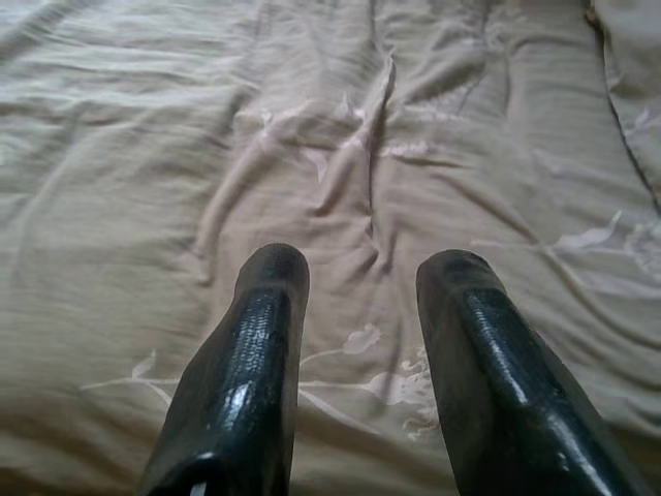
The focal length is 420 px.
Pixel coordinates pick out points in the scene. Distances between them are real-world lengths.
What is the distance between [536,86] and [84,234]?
1.560 ft

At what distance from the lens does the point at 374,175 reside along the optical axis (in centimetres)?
37.7

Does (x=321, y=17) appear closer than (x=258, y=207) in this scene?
No

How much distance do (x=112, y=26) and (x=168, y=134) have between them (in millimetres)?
174

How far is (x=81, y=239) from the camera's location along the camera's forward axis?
12.40 inches

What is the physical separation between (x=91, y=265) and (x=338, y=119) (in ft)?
0.81

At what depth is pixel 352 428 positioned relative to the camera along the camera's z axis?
277mm

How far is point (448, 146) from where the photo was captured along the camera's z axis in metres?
0.40

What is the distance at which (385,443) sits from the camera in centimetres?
27.7

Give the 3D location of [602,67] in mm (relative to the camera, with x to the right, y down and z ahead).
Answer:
(304, -208, 469)

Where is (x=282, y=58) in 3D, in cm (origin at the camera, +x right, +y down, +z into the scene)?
(-5.9, -20.1, 43.3)

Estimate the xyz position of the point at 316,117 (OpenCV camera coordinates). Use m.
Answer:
(-0.020, -0.124, 0.391)

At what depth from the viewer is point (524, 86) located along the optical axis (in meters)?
0.46

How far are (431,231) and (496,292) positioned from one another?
0.28 m

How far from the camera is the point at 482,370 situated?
0.06 m

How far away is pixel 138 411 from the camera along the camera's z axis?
0.884 ft

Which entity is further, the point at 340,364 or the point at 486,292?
the point at 340,364

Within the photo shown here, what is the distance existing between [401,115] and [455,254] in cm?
34.6

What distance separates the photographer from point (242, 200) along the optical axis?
0.35 meters

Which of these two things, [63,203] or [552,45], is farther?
[552,45]

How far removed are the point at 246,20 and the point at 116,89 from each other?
6.60 inches

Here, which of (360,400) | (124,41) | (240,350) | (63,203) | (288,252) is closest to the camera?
(240,350)

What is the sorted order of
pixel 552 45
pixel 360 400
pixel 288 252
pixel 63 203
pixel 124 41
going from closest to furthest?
pixel 288 252, pixel 360 400, pixel 63 203, pixel 124 41, pixel 552 45
